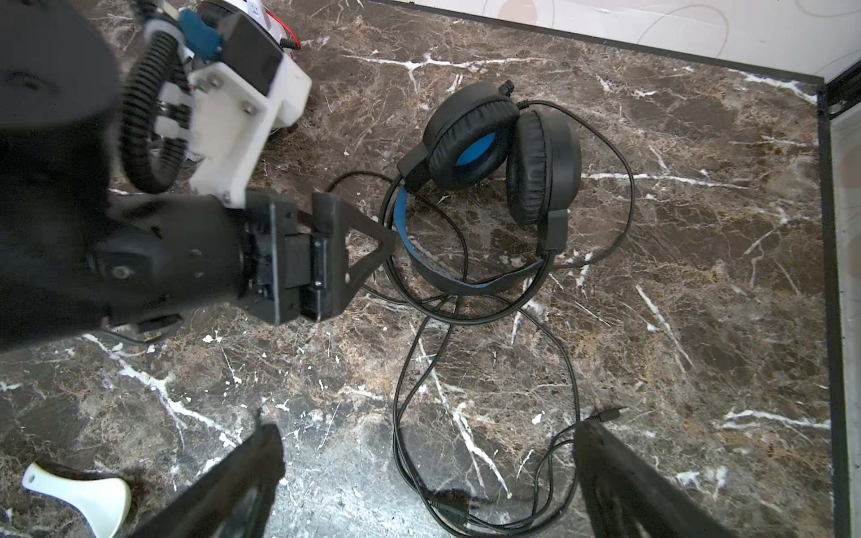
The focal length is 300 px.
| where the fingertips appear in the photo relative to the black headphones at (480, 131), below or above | below |
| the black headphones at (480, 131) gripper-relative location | 0.05 m right / 0.07 m up / 0.23 m forward |
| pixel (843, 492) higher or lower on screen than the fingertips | lower |
